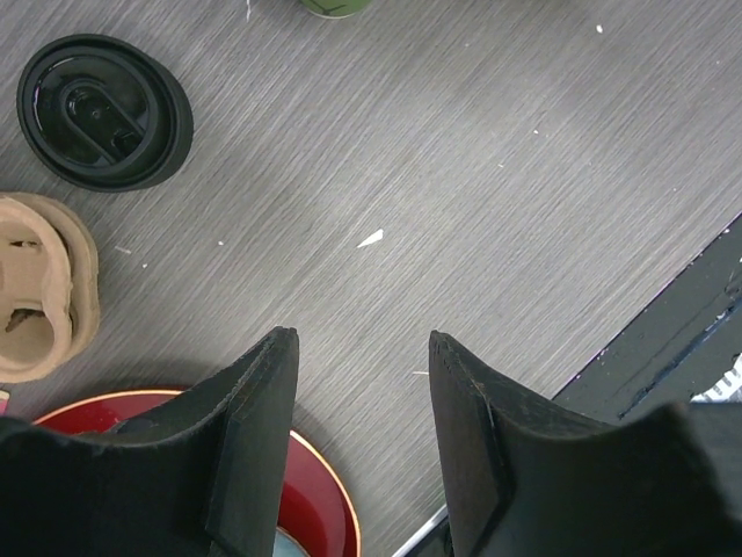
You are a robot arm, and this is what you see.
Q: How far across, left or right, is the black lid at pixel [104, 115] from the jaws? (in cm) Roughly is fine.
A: From here, 15 cm left.
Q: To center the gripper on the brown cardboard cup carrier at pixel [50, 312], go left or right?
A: Left for the brown cardboard cup carrier at pixel [50, 312].
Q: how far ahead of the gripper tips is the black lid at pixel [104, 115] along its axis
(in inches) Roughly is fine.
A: About 6 in.
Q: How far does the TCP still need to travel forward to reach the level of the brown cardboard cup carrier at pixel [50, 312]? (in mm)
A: Around 64 mm forward.
